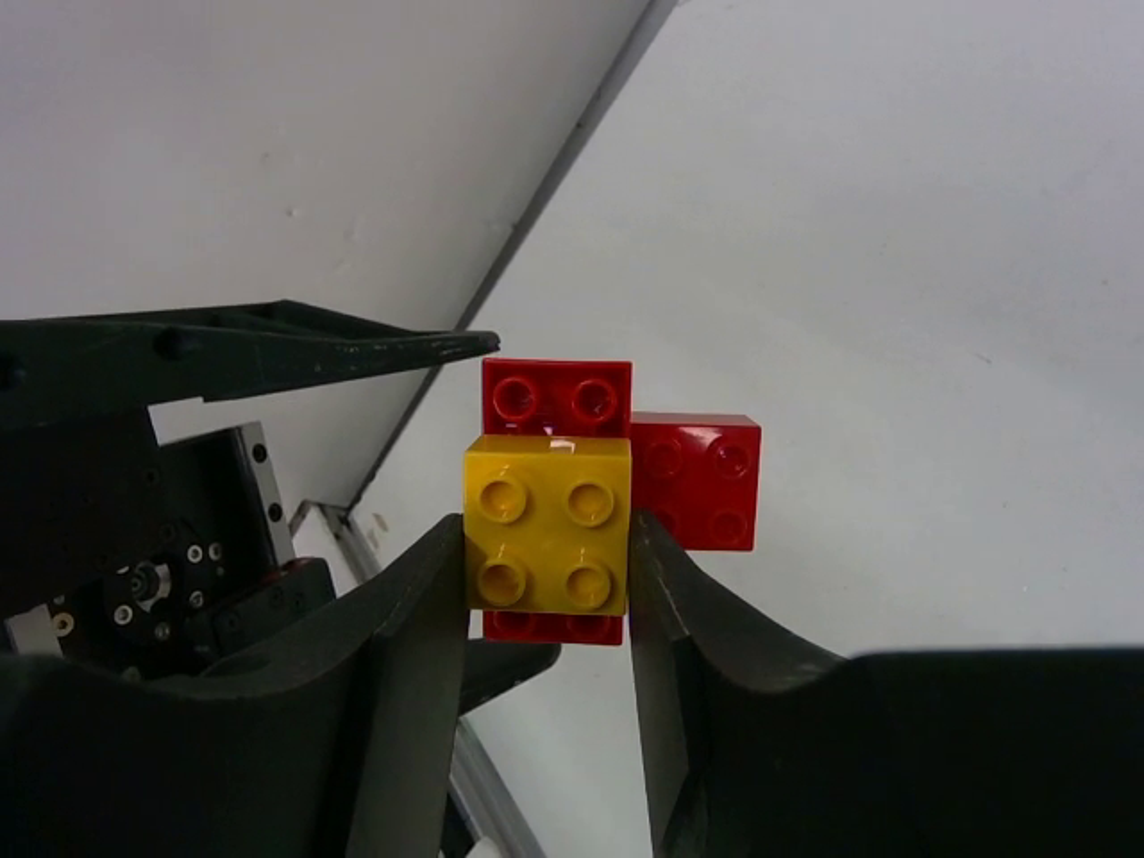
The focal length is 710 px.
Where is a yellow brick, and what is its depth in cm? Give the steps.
Location: (546, 499)
Endpoints: (465, 523), (628, 527)
Size in the image = √((628 − 465)² + (527 − 523)²) = 163 px
True size ≈ 3.1 cm
Depth = focal length × true size ÷ size in the image = 710 × 3.1 ÷ 163 = 13.5 cm
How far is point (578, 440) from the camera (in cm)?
14.2
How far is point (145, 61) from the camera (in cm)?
49.5
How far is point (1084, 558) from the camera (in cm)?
33.3
